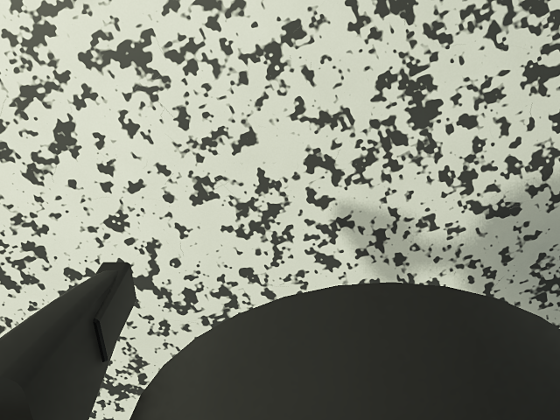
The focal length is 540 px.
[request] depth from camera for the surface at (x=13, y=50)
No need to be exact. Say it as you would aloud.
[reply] Nine inches
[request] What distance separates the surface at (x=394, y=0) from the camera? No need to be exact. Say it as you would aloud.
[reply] Eight inches
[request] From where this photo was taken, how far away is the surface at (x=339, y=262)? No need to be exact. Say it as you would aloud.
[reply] Ten inches
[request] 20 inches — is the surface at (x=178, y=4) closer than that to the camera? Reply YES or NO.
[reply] YES
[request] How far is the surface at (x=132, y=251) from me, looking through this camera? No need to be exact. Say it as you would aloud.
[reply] Ten inches
